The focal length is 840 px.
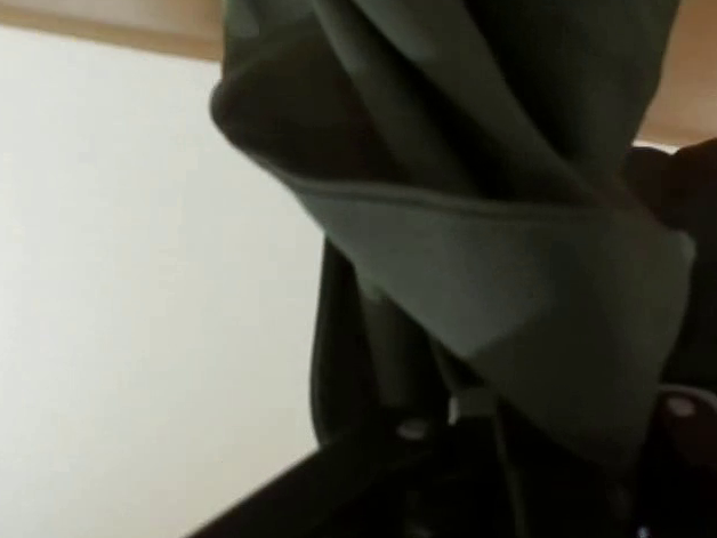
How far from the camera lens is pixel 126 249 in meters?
1.539

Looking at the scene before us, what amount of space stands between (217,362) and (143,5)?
0.623m

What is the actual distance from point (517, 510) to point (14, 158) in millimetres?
1605

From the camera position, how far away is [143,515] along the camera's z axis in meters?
1.533

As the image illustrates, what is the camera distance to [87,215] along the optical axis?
1.544m

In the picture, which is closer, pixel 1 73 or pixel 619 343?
pixel 619 343

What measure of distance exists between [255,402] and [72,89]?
652 mm

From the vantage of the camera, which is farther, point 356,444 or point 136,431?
point 136,431

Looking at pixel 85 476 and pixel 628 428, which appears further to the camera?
pixel 85 476

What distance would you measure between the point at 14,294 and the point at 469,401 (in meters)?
1.552

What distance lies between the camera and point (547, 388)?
11.9 centimetres

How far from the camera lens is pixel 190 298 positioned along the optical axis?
1.529 meters

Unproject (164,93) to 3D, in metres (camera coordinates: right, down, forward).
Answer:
(-0.346, -0.316, 1.543)

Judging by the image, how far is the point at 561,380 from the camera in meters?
0.118

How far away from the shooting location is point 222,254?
5.010 ft

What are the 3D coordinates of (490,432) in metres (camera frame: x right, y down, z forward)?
(0.019, 0.024, 0.121)

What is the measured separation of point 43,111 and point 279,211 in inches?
18.07

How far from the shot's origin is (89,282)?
154.2cm

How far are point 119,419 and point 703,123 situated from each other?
113.6 cm

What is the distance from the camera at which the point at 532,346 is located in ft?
0.387

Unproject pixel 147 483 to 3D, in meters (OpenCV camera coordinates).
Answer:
(-0.379, 0.390, 1.532)
